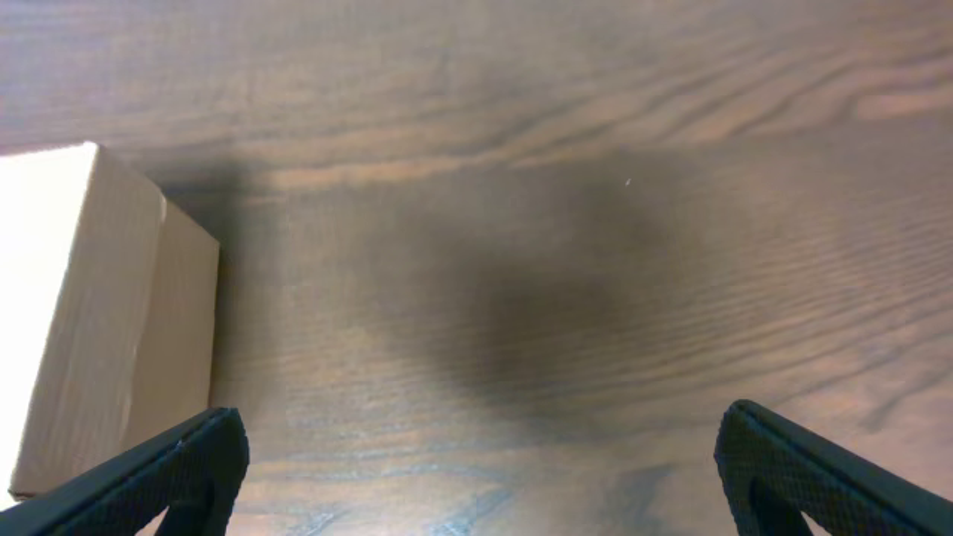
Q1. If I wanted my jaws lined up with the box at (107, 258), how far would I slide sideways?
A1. Estimate: 14.7 cm to the left.

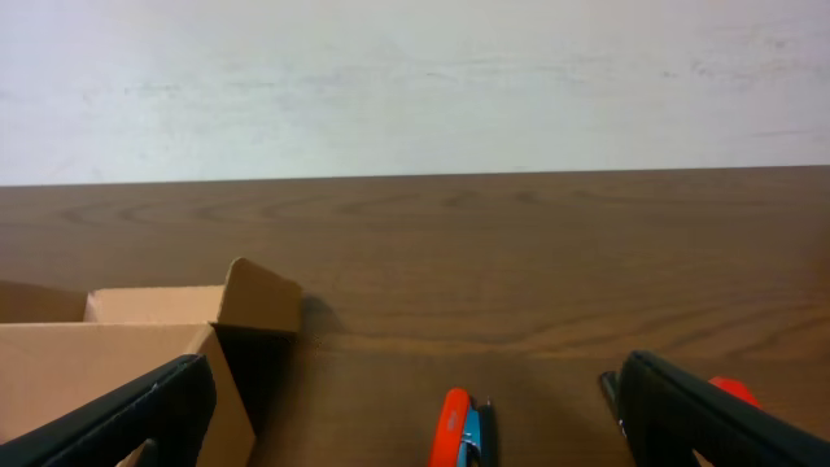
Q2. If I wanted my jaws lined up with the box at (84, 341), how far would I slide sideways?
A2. Estimate: 17.6 cm to the left.

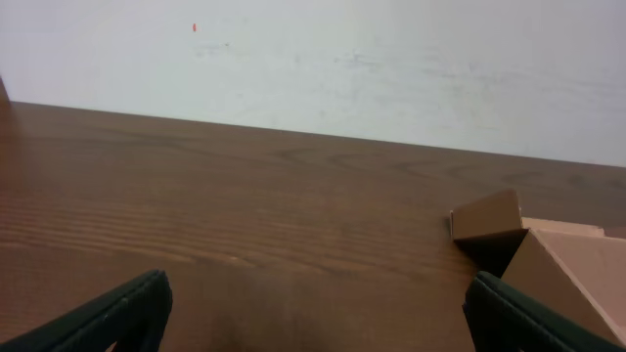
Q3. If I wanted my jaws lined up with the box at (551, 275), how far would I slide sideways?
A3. Estimate: 16.6 cm to the right.

